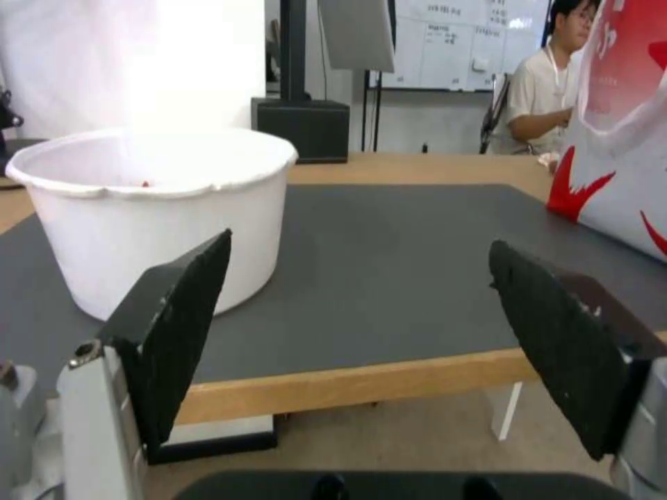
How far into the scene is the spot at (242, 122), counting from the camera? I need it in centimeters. 83.6 cm
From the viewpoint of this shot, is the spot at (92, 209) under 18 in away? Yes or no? yes
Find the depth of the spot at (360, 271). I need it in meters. 0.382 m
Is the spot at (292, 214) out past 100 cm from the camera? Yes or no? no
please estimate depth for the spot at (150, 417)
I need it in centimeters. 8.2 cm
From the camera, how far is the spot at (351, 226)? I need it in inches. 19.0 in
